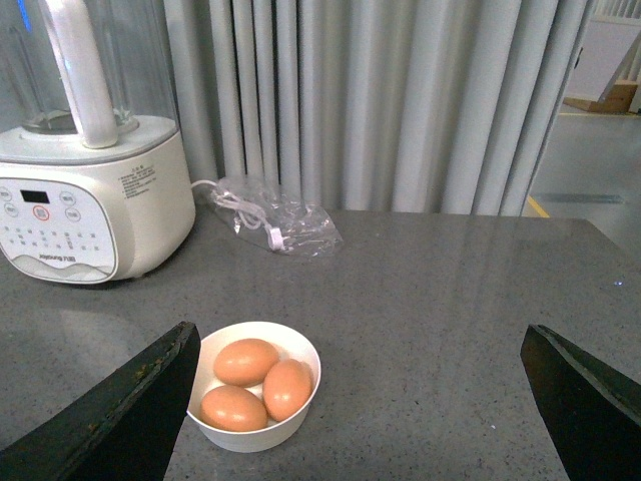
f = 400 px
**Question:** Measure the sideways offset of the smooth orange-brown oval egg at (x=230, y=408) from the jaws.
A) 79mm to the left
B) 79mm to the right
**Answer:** A

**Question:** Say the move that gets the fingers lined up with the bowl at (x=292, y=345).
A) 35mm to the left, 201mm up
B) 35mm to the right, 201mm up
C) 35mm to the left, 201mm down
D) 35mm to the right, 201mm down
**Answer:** C

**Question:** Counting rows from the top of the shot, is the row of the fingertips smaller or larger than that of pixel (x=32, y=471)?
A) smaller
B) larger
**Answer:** A

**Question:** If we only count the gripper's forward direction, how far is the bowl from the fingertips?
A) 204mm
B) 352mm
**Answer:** A

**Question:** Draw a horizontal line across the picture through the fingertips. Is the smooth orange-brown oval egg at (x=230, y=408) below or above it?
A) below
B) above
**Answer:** A

